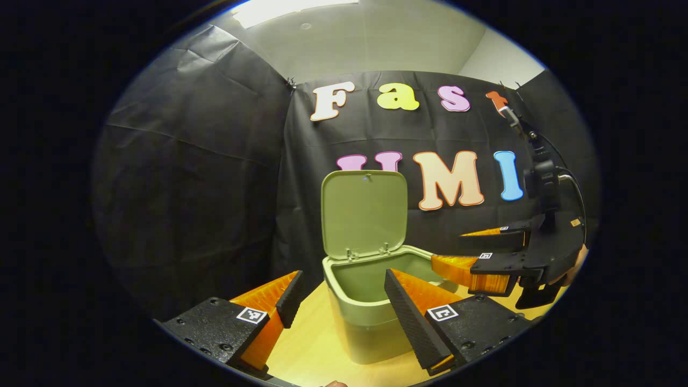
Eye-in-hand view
[request] Quick one: depth of the sage-green plastic desktop bin located at (371, 322)? Give it in m. Round it. Return JSON.
[reply] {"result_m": 0.17}
[request] How far is point (313, 177) from me, looking through this camera? Give it in m. Round it. Return JSON.
[reply] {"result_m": 0.86}
[request] Compare the depth of point (386, 227) and point (439, 295); which is closer to the camera? Return JSON.
[reply] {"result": "point (439, 295)"}
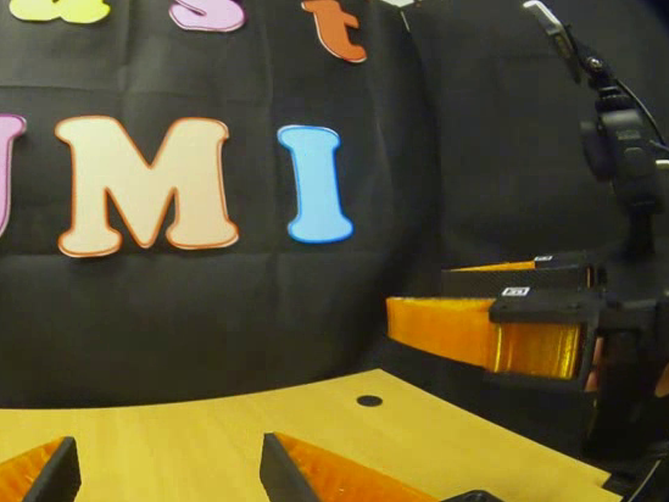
[request] Quick one: depth of the wooden table located at (168, 434)? Give it in m. Round it. Return JSON.
[reply] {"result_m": 0.52}
[request] How far is point (50, 364) from me, looking through this camera? Give it in m. Round it. Return JSON.
[reply] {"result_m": 0.53}
[request] Compare the depth of point (386, 371) and point (117, 371); which is closer to the camera? Return JSON.
[reply] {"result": "point (117, 371)"}
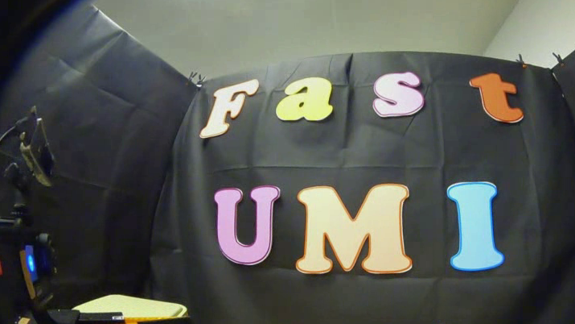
[request] Quick one: depth of point (154, 272)? Give it in m. Round it. Return JSON.
[reply] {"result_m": 0.87}
[request] How far is point (281, 234) from me, looking through this camera? Give it in m. Round it. Return JSON.
[reply] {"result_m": 0.78}
[request] Compare the depth of point (304, 84) and point (441, 76); which is closer to the camera? Return JSON.
[reply] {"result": "point (441, 76)"}
